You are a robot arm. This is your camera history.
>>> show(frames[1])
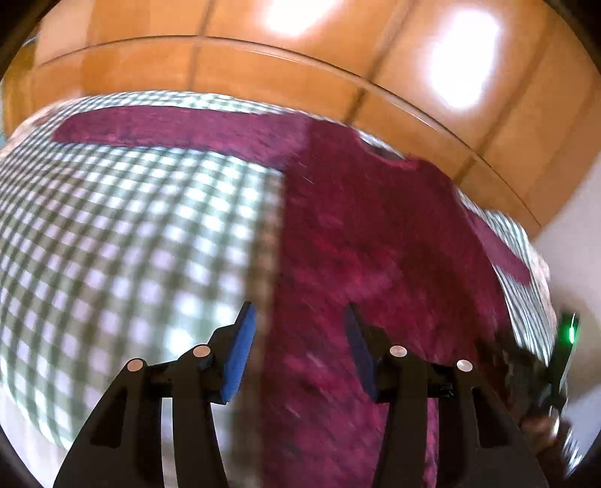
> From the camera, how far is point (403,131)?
45.3 centimetres
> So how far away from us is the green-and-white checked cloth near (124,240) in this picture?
15.5 centimetres
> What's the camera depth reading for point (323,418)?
11.6 centimetres
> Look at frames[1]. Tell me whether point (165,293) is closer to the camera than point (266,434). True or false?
false
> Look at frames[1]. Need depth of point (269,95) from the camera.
40.9 centimetres
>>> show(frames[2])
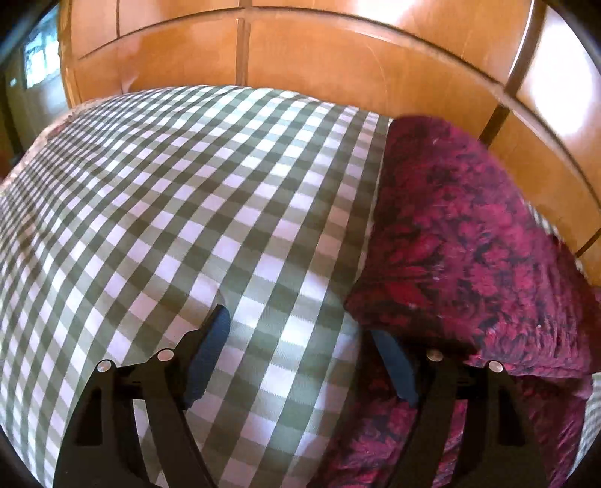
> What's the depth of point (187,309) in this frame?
12.2 centimetres
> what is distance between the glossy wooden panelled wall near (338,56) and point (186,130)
22.0 centimetres
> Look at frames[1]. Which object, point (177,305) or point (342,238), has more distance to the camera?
point (342,238)
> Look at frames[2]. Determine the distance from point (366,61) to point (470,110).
16.2 centimetres
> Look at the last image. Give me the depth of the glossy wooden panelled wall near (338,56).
22.8 centimetres
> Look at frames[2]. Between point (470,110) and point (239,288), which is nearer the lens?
point (239,288)
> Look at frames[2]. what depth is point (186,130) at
21.1 centimetres
